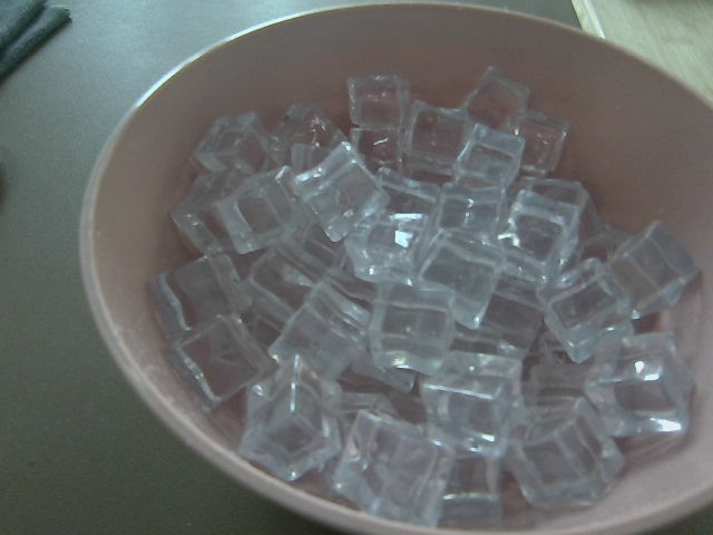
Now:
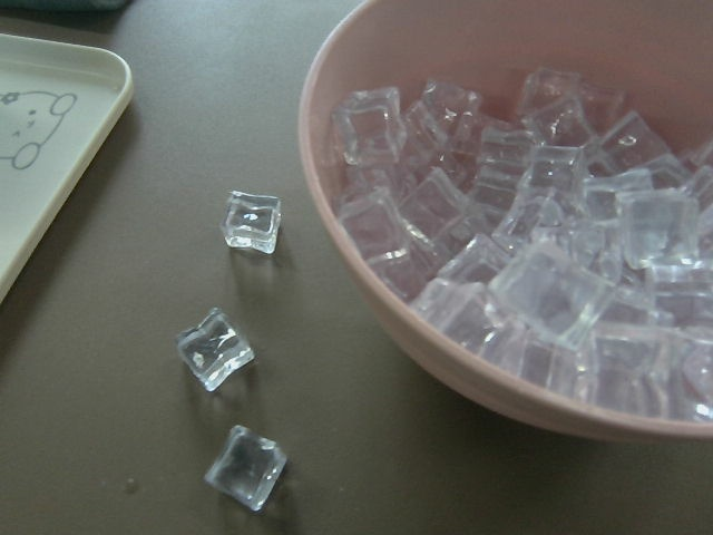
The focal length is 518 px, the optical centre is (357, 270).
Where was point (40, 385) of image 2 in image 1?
out of view
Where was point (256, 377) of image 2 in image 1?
hidden
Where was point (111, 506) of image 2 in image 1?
out of view
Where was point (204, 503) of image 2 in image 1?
out of view
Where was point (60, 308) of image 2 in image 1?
out of view
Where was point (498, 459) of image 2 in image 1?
hidden
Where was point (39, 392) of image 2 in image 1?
out of view
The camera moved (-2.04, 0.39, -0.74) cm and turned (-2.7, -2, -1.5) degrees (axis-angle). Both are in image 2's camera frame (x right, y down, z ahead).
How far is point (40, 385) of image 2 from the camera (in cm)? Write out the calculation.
Same point in image 1: out of view, so can't triangulate
Depth by eye ~ 21.7 cm
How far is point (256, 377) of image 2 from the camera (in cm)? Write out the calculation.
Same point in image 1: hidden, so can't triangulate
Depth by eye ~ 22.0 cm
